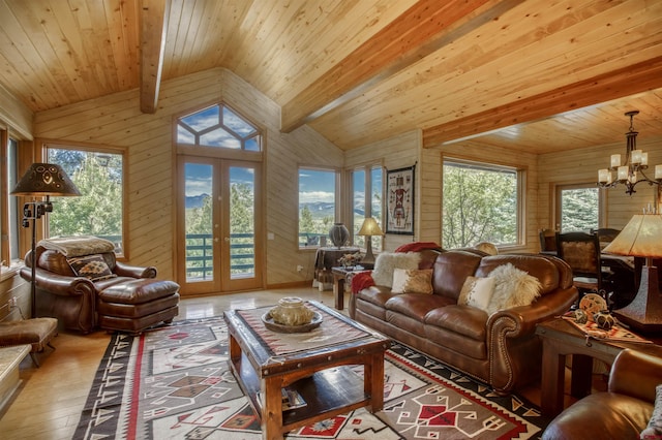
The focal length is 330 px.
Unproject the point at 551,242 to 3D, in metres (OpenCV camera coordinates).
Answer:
(3.67, 0.37, 5.52)

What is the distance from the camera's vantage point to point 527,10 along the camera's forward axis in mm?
2938

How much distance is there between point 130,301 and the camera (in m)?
3.62

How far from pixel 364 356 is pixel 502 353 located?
3.41ft

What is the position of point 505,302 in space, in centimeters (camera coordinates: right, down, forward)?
(140, 66, 267)

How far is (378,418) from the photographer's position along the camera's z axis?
218 centimetres

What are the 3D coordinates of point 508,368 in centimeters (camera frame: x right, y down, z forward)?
(126, 105, 236)

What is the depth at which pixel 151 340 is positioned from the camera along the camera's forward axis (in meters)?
3.58

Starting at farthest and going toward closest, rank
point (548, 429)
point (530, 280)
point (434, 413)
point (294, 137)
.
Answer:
point (294, 137) → point (530, 280) → point (434, 413) → point (548, 429)

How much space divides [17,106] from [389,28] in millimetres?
4379

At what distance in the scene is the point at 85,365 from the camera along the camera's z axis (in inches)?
117

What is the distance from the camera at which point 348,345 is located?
2123mm

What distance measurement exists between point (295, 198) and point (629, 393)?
5.41 meters

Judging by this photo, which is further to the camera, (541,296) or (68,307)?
(68,307)

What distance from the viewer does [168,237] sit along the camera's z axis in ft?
17.5

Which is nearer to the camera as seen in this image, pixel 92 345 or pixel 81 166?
pixel 92 345

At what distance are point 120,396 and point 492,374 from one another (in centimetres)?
274

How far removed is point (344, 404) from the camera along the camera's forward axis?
2.13 meters

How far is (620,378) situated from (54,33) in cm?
489

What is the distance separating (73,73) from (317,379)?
4414 millimetres

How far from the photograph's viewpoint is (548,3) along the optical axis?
281 centimetres

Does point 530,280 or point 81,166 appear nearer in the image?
point 530,280

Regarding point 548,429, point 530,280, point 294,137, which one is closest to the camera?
point 548,429
